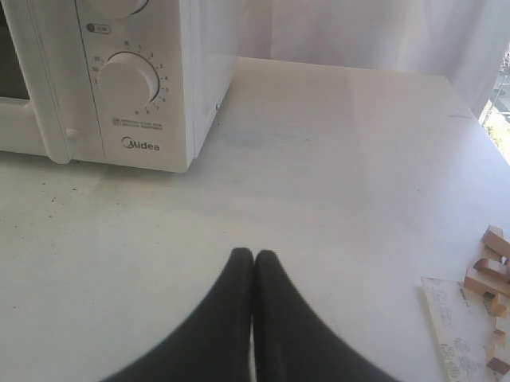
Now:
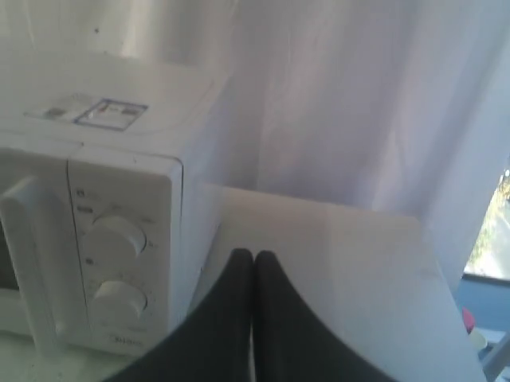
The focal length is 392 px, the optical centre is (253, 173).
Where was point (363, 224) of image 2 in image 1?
[387, 81]
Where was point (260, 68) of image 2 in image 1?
out of view
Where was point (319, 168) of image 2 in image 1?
[338, 26]
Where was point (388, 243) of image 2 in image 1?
[415, 93]
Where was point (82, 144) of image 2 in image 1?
out of view
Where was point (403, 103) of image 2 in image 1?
out of view
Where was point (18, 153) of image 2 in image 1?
out of view
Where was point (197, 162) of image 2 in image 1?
out of view
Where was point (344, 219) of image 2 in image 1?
[366, 78]
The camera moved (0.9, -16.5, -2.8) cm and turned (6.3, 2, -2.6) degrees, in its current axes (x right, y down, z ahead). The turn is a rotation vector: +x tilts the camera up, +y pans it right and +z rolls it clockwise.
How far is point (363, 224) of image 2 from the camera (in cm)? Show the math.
Same point in image 1: (387, 81)
Lens distortion: small
Corrected for the turn = (387, 81) rotated by (-6.3, -2, 2.6) degrees = (373, 132)
Parallax in y = 132 - 224 = -92 px
Pixels from centre = 132 - 173 = -41 px
Depth = (focal length * move down - pixels from centre * move ahead) / parallax = (392 * (-16.5) - (-41) * (-2.8)) / (-92) = (-6468 - 114.8) / (-92) = -6582.8 / (-92) = 71.6 cm
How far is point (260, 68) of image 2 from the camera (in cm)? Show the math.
Same point in image 1: out of view, so can't triangulate
Depth by eye ≈ 67.6 cm
